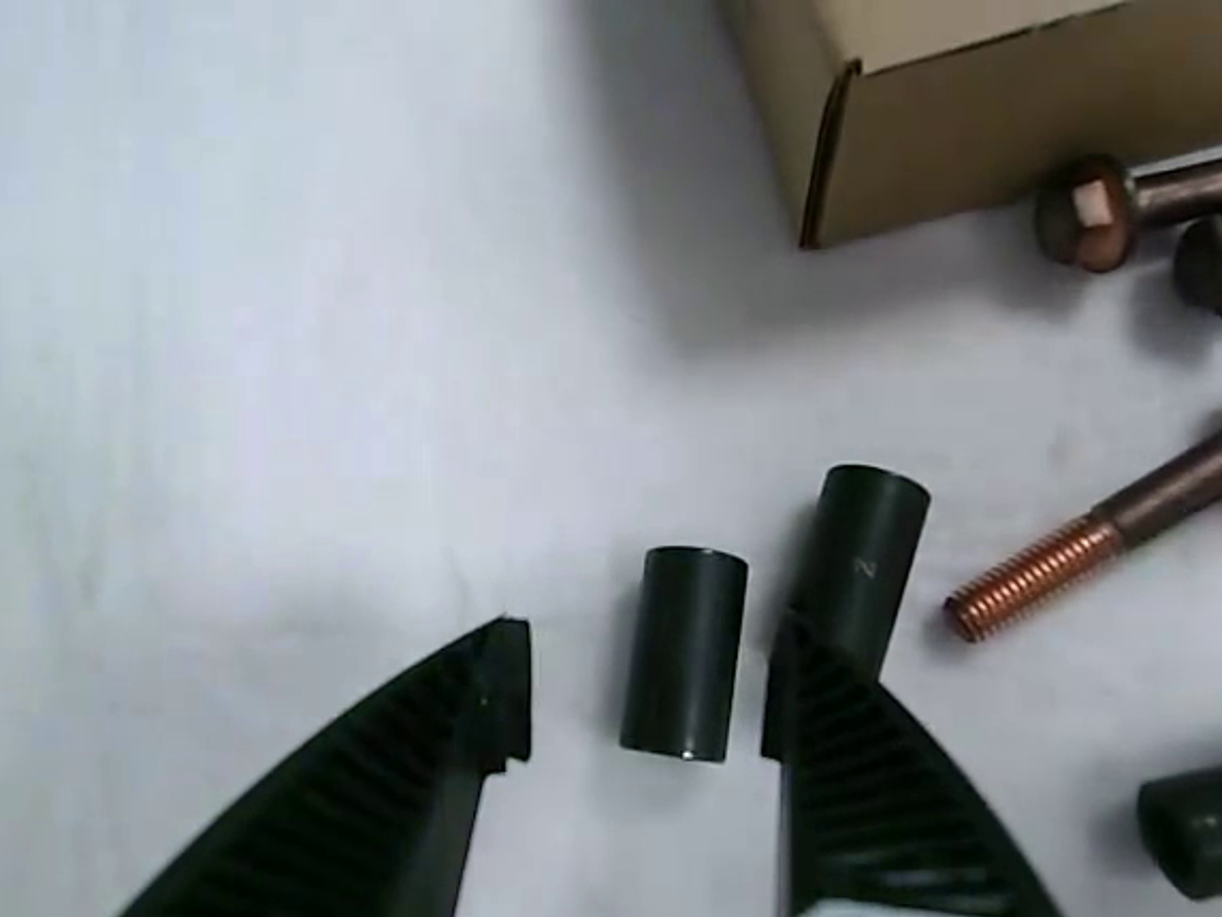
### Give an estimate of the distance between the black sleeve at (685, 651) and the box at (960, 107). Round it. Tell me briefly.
That's roughly 9 centimetres.

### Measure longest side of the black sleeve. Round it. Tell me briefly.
My estimate is 3 centimetres.

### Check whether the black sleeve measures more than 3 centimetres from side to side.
Nope.

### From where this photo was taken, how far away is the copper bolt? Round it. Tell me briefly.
About 16 centimetres from the camera.

